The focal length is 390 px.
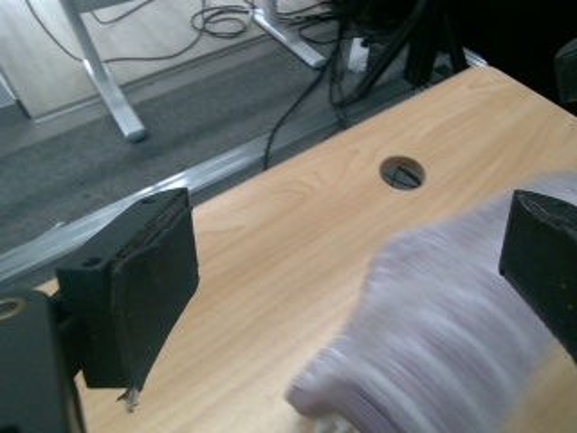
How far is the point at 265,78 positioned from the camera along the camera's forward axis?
1565 millimetres

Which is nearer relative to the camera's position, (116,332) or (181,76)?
(116,332)

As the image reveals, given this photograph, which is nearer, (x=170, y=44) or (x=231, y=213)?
(x=231, y=213)

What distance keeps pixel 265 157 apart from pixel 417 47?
2.274 feet

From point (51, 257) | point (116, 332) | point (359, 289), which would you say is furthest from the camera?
point (51, 257)

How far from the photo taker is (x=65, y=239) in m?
1.10

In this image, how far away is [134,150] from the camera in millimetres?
1323

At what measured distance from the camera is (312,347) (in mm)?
303

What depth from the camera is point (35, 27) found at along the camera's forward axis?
1.74 metres

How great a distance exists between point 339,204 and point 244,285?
0.12 m

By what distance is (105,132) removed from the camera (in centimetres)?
137.0

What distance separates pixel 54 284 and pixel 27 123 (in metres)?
1.30

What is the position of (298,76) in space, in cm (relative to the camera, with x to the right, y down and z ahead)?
(4.3, -56.2, 157.7)

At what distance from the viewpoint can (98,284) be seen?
68 millimetres

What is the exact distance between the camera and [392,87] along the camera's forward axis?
153.5cm

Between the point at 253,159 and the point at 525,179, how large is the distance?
98.0 cm

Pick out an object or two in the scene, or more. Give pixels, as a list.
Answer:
- blurred cloth [448, 325]

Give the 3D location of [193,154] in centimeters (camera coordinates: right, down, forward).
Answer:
(-30.6, -20.3, 131.4)
